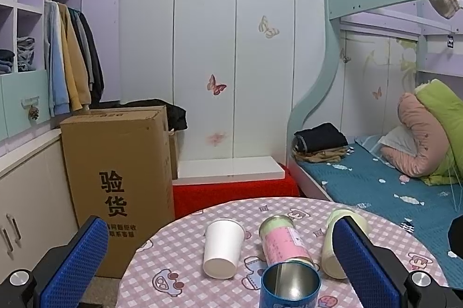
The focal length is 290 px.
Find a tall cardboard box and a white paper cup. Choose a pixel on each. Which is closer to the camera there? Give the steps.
Tall cardboard box: at (117, 183), depth ≈ 117.7 cm
White paper cup: at (222, 248), depth ≈ 43.3 cm
Compare the depths: 43.3 < 117.7
Closer: white paper cup
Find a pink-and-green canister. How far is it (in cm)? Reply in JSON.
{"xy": [284, 240], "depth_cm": 42.6}
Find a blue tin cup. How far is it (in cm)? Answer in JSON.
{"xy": [289, 306], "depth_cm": 25.1}
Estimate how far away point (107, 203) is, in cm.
120.0
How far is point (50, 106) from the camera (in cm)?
117.9
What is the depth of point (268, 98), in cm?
189.7
